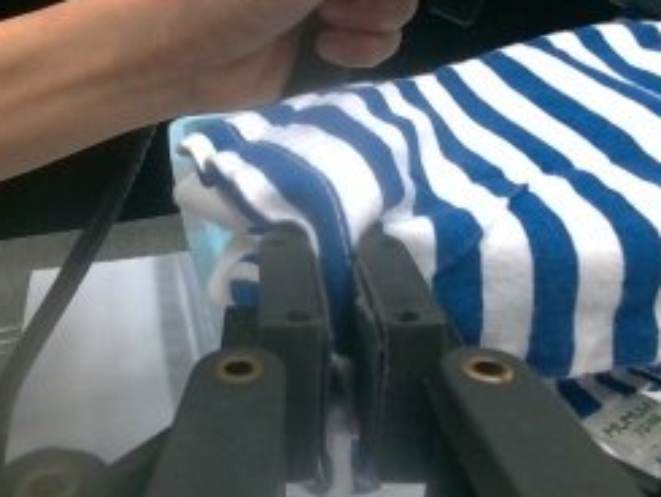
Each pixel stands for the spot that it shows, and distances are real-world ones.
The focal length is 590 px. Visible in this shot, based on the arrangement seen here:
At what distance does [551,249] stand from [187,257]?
0.33 metres

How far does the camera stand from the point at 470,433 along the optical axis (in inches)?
2.44

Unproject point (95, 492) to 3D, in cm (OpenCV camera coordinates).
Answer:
(-2.1, 2.2, 5.2)

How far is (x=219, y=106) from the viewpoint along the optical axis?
0.23 metres

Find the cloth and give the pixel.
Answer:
[578,187]

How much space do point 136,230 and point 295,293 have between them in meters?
1.37

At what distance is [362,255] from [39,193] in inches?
52.26

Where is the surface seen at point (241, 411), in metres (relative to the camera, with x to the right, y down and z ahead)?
(-0.010, 0.017, 0.062)

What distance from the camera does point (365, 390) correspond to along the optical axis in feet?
0.28

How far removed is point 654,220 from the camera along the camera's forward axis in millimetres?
118

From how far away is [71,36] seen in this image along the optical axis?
19.7 cm

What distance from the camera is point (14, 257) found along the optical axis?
143.5 centimetres

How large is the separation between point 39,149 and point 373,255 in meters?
0.17

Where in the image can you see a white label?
[643, 433]

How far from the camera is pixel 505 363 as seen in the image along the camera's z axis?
7.3cm

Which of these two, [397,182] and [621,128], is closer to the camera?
[397,182]

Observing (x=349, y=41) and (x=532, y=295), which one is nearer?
(x=532, y=295)

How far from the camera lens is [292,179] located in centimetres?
11.4

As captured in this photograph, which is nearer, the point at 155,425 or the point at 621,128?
the point at 621,128
